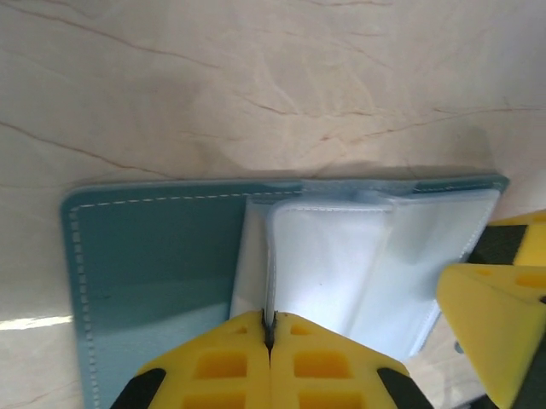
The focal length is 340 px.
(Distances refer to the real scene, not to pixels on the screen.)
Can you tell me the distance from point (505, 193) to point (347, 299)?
0.302 ft

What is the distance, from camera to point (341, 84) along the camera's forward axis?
8.4cm

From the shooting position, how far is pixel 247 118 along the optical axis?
7.8 centimetres

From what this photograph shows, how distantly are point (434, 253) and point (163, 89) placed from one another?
0.11 metres

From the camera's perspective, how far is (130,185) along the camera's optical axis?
0.244ft

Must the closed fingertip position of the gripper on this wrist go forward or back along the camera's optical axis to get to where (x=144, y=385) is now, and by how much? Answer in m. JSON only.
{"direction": "back", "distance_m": 0.036}

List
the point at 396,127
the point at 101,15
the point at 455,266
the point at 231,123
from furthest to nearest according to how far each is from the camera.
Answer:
1. the point at 455,266
2. the point at 396,127
3. the point at 231,123
4. the point at 101,15

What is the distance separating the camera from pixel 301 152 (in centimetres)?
9.0

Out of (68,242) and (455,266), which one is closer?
(68,242)

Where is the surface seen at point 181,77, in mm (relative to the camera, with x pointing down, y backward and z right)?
(-26, -68, -18)

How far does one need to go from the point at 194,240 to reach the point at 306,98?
0.151 feet

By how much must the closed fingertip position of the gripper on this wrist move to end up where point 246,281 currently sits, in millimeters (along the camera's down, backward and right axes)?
(-14, 0, -7)

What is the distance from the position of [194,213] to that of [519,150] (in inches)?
5.23

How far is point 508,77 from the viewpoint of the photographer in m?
0.11

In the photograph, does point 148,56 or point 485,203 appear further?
point 485,203

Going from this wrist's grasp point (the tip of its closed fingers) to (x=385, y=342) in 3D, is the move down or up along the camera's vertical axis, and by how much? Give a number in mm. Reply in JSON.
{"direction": "down", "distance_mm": 26}

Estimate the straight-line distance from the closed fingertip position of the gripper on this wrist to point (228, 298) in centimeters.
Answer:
1.7

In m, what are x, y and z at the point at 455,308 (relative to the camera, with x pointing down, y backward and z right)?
(0.034, -0.111, 0.063)

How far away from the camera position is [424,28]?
0.281 ft

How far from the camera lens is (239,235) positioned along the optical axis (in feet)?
0.30

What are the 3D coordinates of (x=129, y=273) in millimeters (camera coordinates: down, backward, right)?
(17, -84, -35)

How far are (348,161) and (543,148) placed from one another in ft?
0.34

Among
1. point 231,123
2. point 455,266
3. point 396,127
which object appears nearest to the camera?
point 231,123

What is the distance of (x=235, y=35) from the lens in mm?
68

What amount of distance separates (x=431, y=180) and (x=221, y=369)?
93mm

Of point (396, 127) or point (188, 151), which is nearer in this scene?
point (188, 151)

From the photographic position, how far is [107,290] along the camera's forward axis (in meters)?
0.08
